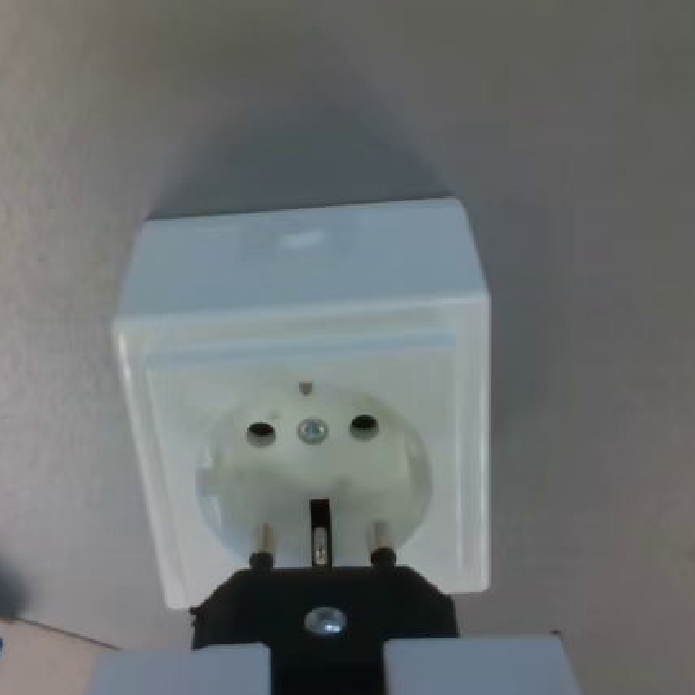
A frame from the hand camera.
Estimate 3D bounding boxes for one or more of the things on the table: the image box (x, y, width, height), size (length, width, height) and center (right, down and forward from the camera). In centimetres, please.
1. white power socket: [114, 200, 377, 408], [5.9, 5.8, 4.9], [-0.6, 0.8, 18.5] cm

